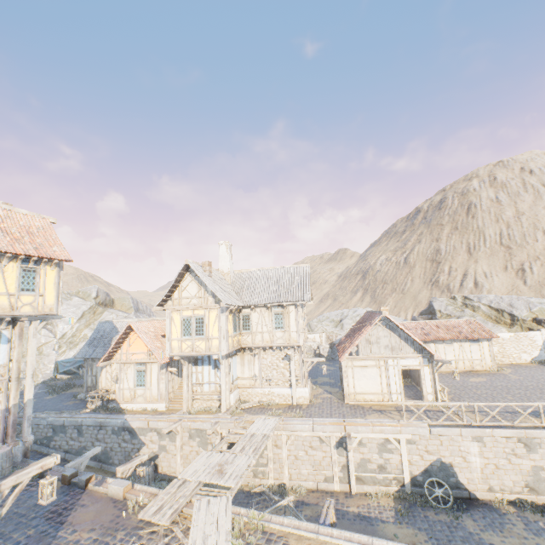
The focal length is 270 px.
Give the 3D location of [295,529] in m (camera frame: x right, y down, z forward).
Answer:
(0.69, 7.57, 8.03)

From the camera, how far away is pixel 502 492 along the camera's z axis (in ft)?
43.8

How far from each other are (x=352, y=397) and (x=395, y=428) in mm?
4127

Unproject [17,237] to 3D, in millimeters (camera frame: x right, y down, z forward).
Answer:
(-13184, -1827, 14086)

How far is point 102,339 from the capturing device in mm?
24578

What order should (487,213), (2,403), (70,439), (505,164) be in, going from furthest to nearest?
(505,164) → (487,213) → (70,439) → (2,403)

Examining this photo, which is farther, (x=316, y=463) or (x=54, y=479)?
(x=316, y=463)

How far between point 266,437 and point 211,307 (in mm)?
7962

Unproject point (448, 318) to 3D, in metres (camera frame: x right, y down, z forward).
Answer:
(22.69, 5.88, 35.16)

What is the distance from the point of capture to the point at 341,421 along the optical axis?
15.4 m

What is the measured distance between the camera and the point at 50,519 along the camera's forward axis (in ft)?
30.0

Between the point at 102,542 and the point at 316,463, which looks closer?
the point at 102,542

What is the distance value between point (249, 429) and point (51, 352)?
38.8 m

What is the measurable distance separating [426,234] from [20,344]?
3395 inches

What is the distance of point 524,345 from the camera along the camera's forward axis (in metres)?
27.3

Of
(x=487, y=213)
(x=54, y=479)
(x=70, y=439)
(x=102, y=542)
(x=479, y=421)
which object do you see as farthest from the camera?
(x=487, y=213)

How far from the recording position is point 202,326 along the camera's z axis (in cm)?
1752

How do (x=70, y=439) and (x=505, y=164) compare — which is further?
(x=505, y=164)

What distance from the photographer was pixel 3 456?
11.7m

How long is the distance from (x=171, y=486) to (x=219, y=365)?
915cm

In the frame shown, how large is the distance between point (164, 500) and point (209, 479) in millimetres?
1650

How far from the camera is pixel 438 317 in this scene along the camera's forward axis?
119 ft

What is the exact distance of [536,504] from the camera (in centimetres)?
1293
